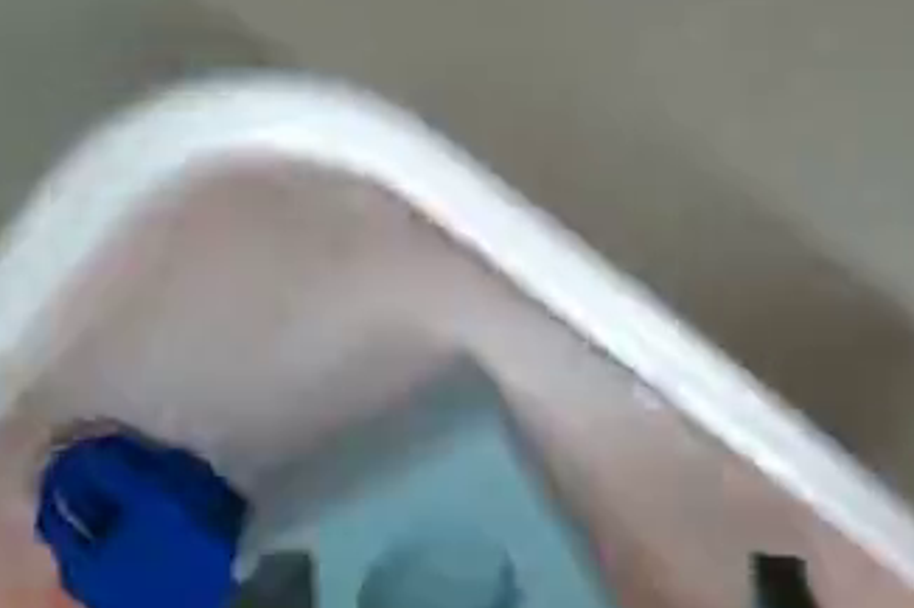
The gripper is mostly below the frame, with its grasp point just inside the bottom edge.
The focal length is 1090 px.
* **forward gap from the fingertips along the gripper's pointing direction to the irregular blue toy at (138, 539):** 178 millimetres.
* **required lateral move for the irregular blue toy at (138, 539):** Left.
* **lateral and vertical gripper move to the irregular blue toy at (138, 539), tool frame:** 139 millimetres to the left and 66 millimetres down.
